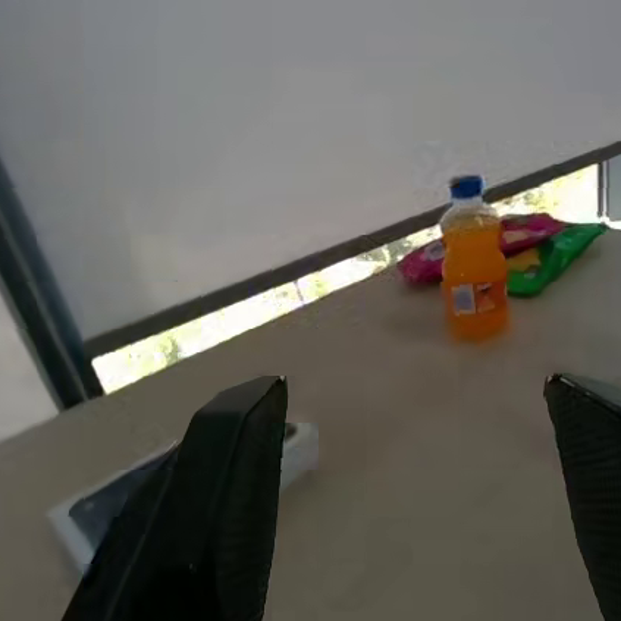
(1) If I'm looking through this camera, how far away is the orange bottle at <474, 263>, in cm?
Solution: 55.9 centimetres
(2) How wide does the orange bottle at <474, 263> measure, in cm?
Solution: 5.8 centimetres
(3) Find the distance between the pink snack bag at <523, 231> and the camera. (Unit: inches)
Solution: 29.9 inches
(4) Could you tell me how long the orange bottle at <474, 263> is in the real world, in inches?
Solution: 6.4 inches
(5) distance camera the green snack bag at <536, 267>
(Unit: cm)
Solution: 69.2 centimetres
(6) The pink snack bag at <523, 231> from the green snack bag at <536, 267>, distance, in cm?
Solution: 8.8 centimetres
